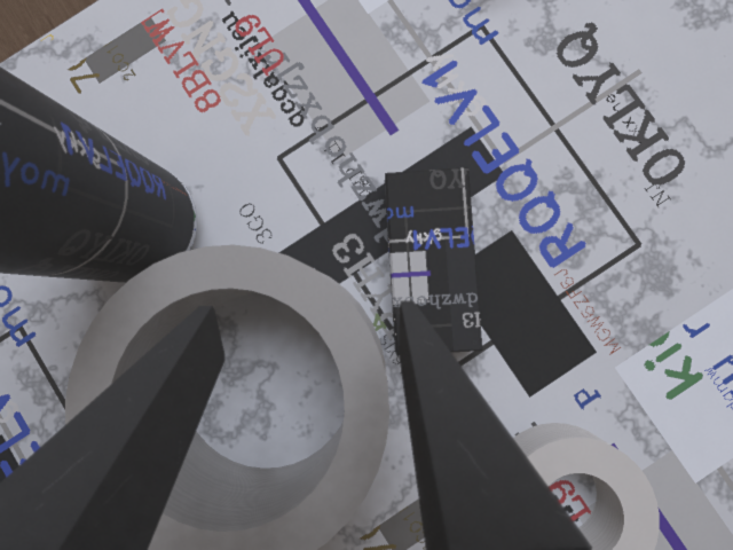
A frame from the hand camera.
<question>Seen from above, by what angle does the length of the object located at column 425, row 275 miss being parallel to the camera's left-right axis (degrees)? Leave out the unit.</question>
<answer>87</answer>
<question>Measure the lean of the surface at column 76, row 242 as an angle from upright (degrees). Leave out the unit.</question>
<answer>0</answer>
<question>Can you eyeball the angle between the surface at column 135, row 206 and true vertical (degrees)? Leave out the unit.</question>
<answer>0</answer>
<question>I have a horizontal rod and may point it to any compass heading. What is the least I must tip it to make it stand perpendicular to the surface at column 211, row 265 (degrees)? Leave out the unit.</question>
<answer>90</answer>
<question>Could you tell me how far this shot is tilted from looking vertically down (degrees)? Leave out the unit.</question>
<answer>4</answer>
